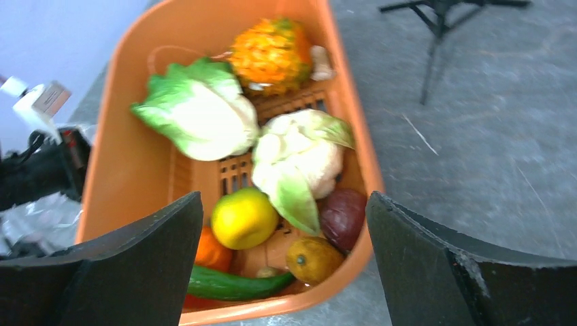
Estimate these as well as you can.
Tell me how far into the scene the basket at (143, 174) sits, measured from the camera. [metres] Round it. Roughly 0.36 m.
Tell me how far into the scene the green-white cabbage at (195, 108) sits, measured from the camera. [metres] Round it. Roughly 0.32 m.
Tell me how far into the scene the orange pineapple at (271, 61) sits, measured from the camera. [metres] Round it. Roughly 0.35 m.
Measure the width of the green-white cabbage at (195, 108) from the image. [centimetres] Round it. Roughly 11 cm.
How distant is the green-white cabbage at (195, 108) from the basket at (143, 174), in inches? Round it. Roughly 4 in.
